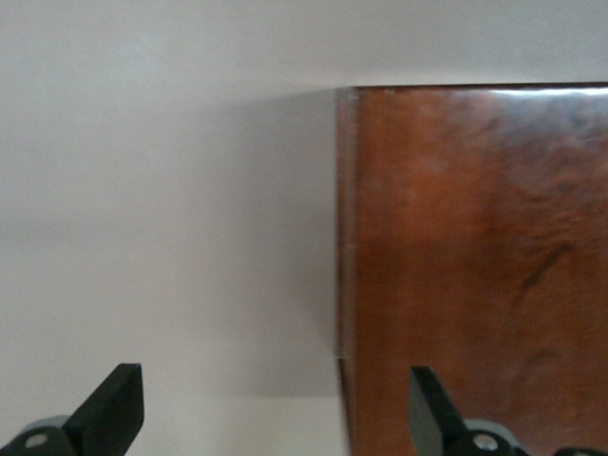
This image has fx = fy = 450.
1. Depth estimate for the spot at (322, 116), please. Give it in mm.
512
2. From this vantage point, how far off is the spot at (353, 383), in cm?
37.9
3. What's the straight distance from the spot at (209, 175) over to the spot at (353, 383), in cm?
28.9
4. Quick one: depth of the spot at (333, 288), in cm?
57.1
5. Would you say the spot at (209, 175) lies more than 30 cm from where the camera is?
yes
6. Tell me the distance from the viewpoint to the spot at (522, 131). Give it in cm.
30.9
